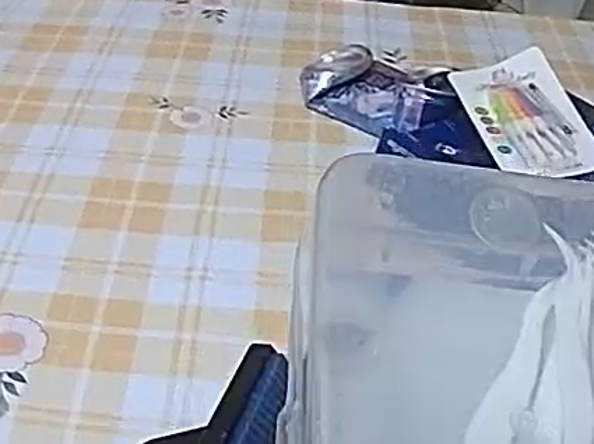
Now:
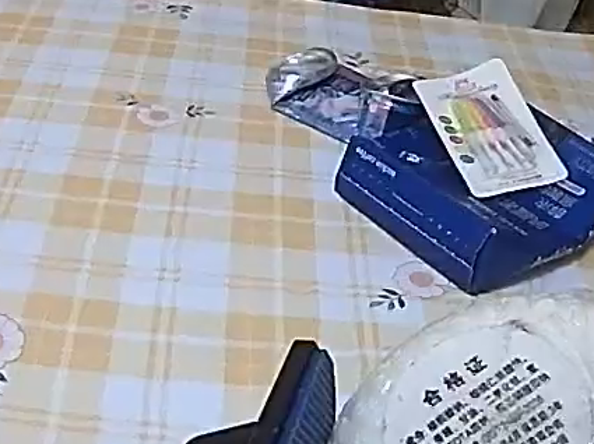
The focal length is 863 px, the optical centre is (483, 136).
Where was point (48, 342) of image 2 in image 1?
[71, 343]
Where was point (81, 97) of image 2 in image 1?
[113, 102]
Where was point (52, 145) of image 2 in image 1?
[82, 150]
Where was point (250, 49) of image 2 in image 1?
[286, 49]
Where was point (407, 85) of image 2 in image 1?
[442, 78]
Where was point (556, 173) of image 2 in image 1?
out of view
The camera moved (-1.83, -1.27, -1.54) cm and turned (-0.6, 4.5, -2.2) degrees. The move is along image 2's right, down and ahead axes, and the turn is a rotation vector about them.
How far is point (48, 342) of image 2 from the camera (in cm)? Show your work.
Match in image 1: (71, 343)
Lens distortion: too large to triangulate
Estimated depth ≈ 36.7 cm
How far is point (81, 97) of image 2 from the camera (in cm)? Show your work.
Match in image 1: (113, 102)
Lens distortion: too large to triangulate
Estimated depth ≈ 54.6 cm
